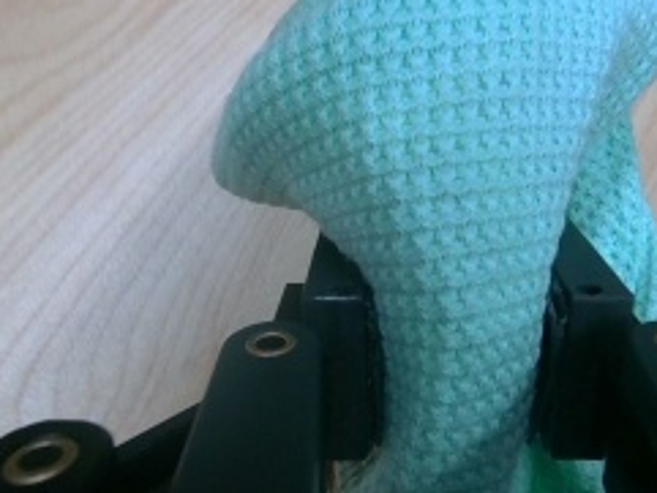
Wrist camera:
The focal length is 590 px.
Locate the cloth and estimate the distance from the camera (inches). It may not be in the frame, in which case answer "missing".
[464, 192], 2.9 inches
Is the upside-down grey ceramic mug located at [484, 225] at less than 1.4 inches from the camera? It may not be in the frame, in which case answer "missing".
missing
